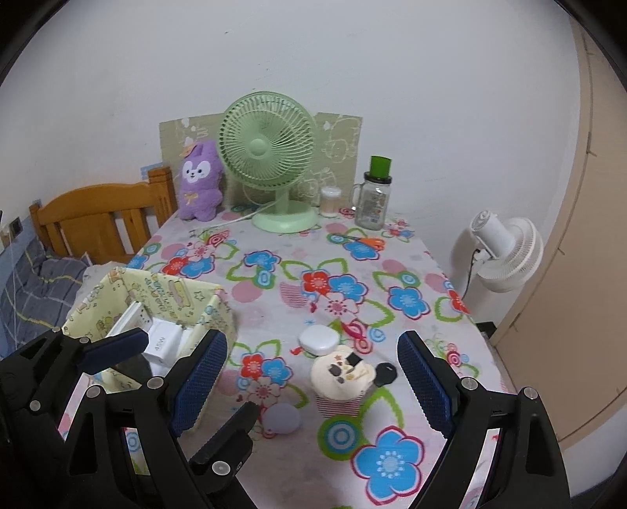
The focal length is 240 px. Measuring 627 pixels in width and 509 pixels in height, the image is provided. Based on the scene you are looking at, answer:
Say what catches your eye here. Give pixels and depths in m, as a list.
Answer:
- green fan [270, 157]: 0.425 m
- flowered table [412, 274]: 0.465 m
- white earbud case [318, 340]: 0.302 m
- round case [341, 378]: 0.273 m
- lilac disc [281, 418]: 0.231 m
- black key fob [386, 373]: 0.285 m

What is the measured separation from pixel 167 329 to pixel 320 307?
225 mm

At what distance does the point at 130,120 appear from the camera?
19.29 inches

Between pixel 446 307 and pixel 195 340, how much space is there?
1.328 feet

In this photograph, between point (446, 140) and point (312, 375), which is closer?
point (312, 375)

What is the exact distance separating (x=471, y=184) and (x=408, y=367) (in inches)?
32.93

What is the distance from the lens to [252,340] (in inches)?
12.66

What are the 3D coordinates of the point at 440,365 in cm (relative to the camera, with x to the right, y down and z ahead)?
(5.2, 3.9, 8.1)

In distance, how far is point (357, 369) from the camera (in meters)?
0.284

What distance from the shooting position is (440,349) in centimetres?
31.5

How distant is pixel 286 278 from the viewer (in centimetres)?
43.3

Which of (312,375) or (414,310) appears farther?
(414,310)

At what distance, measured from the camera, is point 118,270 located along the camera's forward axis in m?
0.273

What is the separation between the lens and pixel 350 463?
0.628ft

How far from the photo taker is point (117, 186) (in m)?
0.575

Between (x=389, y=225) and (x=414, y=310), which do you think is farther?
(x=389, y=225)

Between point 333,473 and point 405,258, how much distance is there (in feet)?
1.464

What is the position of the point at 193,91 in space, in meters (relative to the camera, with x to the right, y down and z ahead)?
(-0.331, -0.498, 0.479)
